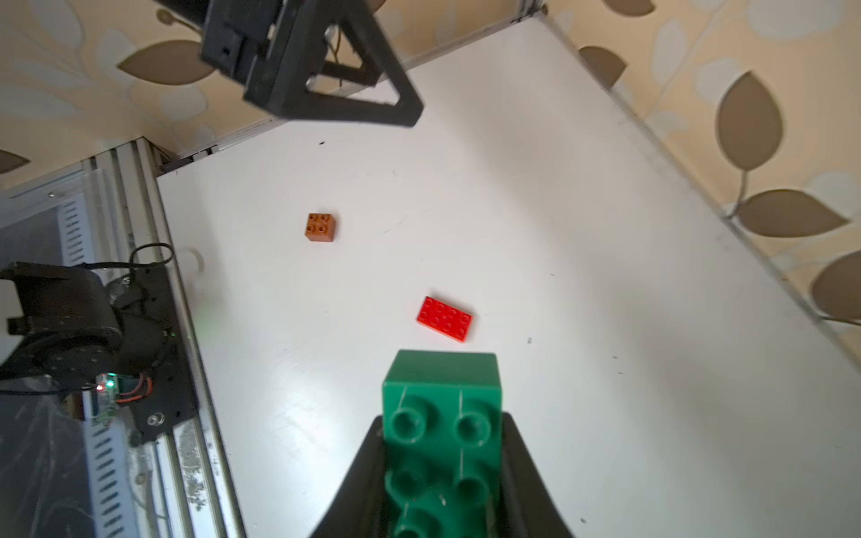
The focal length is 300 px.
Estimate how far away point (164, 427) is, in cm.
34.1
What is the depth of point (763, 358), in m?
0.371
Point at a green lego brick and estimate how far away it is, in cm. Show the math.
Position in the image: (441, 389)
Edge pixels: (386, 444), (501, 444)
Size in the image = 501 − 386 = 115 px
Actual size ≈ 3.1 cm
Depth = focal length × actual size / size in the image = 300 × 3.1 / 115 = 8.1 cm
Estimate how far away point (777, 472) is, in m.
0.333
